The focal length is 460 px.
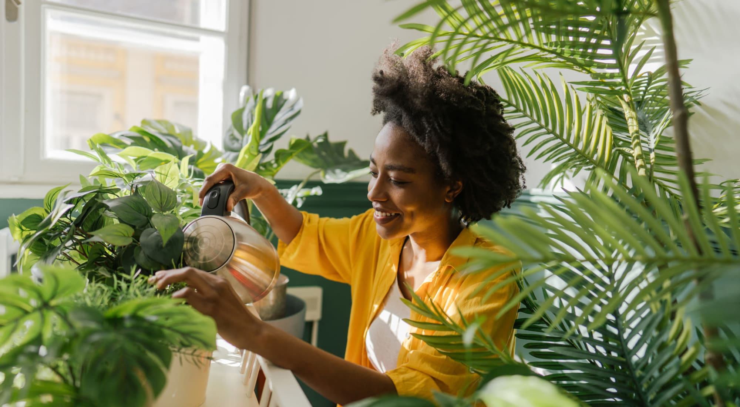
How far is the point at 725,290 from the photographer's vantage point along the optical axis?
292mm

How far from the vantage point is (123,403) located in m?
0.35

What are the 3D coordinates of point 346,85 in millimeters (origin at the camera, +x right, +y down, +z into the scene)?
(-87, -437, 1704)

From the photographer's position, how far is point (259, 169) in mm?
1260

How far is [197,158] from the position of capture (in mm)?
1232

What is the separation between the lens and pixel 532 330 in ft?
2.02

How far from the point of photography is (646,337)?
1.60 ft

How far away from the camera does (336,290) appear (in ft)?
5.71

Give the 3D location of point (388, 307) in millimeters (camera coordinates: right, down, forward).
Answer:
(43, 237, 1051)

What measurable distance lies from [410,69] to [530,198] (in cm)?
60

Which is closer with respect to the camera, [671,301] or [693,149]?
[671,301]

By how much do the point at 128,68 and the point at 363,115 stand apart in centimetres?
304

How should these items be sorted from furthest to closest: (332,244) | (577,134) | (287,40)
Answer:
(287,40) > (332,244) > (577,134)

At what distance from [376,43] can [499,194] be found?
3.21 ft

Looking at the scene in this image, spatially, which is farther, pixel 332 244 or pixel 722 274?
pixel 332 244

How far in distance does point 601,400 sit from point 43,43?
1.56 m

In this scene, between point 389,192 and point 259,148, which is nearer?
point 389,192

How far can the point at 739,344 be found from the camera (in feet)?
1.01

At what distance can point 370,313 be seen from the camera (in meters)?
1.11

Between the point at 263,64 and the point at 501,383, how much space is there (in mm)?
1456

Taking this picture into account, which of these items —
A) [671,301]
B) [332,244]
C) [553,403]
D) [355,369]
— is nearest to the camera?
[553,403]

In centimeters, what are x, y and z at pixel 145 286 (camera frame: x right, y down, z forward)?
(-27, 10, 56)

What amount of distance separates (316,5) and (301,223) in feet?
2.86
